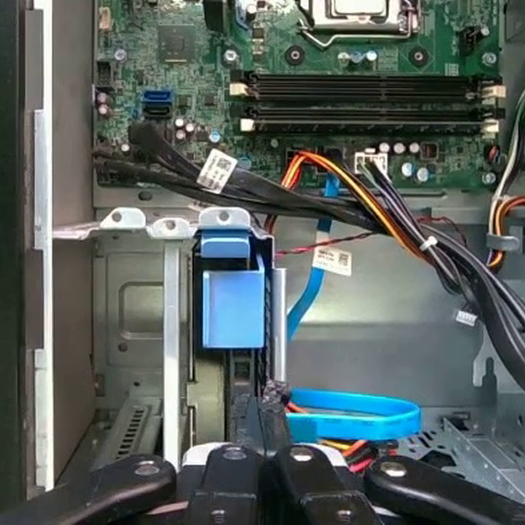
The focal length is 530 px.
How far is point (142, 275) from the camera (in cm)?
33.2
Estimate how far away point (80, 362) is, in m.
0.295
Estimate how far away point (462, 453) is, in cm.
29.3
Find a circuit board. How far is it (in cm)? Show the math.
Position in the image: (159, 47)
Endpoints: (98, 36), (498, 36)
Apparent size = 498 - 98 = 400 px
Actual size: about 24.2 cm
Depth = focal length * actual size / apparent size = 530 * 24.2 / 400 = 32.1 cm
